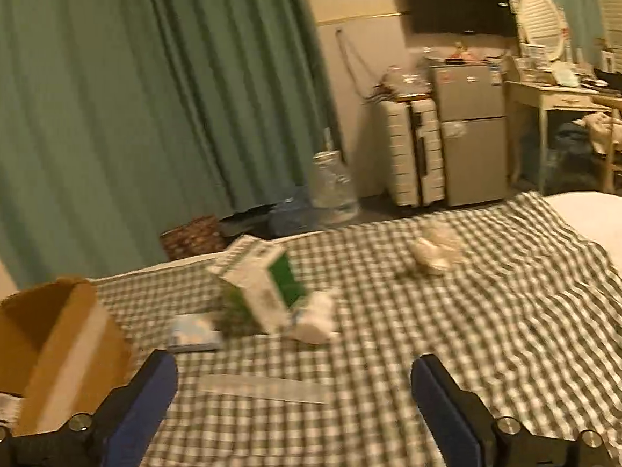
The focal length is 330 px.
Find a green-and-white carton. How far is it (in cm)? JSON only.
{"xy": [255, 273], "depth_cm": 37.1}
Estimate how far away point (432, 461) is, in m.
0.227
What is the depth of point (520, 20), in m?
1.236
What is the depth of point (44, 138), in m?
0.796
